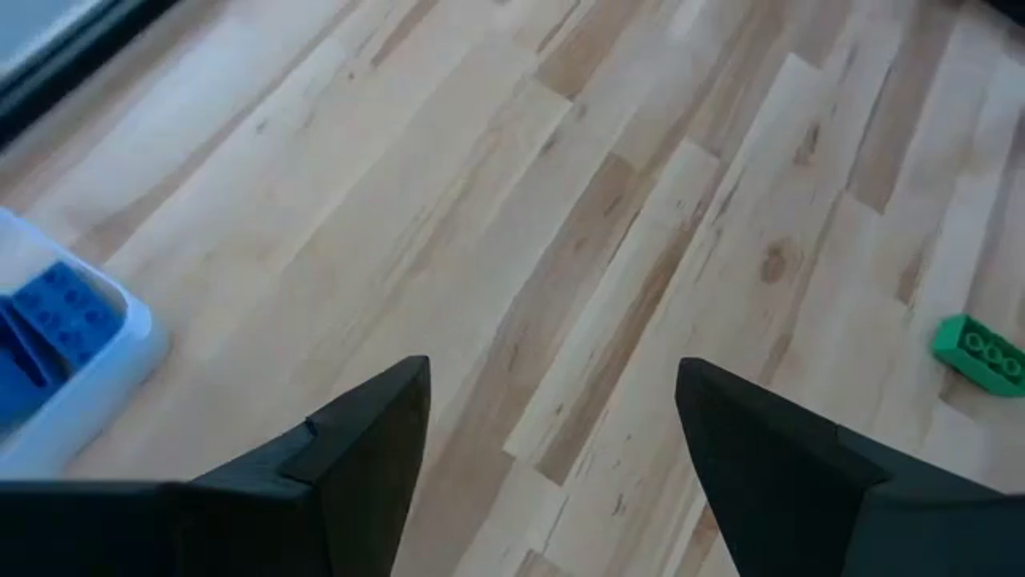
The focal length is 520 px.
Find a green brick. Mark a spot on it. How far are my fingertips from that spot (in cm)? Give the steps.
Where the fingertips would meet: at (564, 383), depth ~ 11.0 cm
Green brick: at (972, 350), depth ~ 37.4 cm
Ahead = object depth - fingertip depth = 37.4 - 11.0 = 26.4 cm
Right of the fingertips ~ 32.3 cm
Down from the fingertips ~ 2.2 cm
Straight-line distance = sqrt(ahead**2 + right**2 + down**2) = sqrt(26.4**2 + 32.3**2 + 2.2**2) = 41.8 cm
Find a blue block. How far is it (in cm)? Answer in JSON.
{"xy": [69, 313], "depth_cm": 27.7}
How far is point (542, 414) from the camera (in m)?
0.332
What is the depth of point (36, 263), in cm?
30.5
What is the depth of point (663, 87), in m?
0.420
